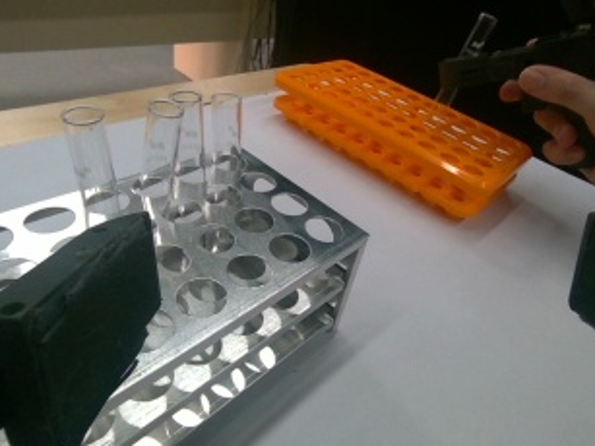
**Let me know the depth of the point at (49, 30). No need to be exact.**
Close to 134 centimetres.

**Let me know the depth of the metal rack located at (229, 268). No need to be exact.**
Close to 17 centimetres.

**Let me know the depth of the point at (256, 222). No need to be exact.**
Close to 20 centimetres.

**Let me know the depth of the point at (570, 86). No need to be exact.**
Close to 30 centimetres.

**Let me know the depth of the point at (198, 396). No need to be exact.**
Close to 17 centimetres.

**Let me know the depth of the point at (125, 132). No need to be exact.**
Close to 38 centimetres.

